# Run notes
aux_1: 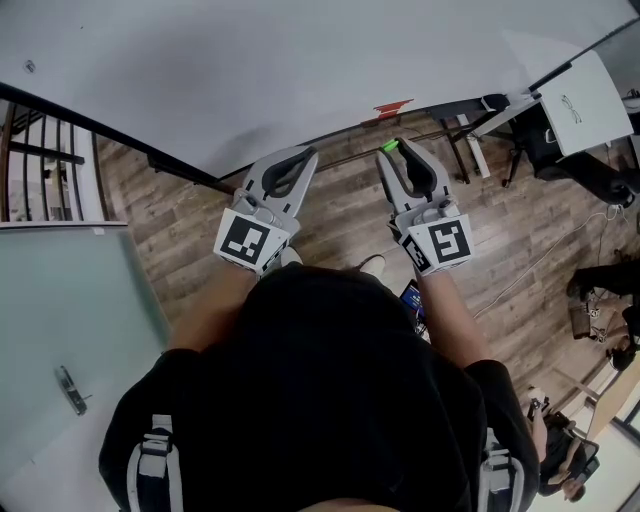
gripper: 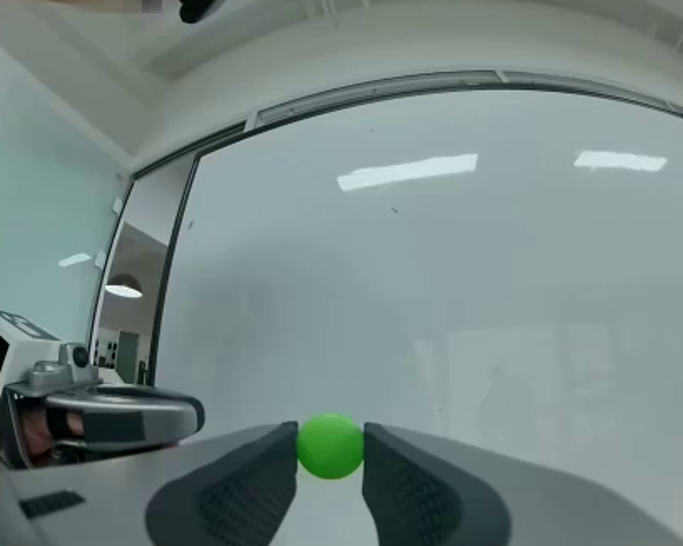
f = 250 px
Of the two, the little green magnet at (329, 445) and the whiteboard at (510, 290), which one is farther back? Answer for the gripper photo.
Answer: The whiteboard
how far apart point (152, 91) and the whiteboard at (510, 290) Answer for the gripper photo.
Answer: 270.3 cm
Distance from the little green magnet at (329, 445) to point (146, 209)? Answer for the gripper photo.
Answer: 205.7 cm
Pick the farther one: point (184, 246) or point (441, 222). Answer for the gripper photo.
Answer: Point (184, 246)
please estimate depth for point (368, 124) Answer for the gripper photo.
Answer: 41.7 cm
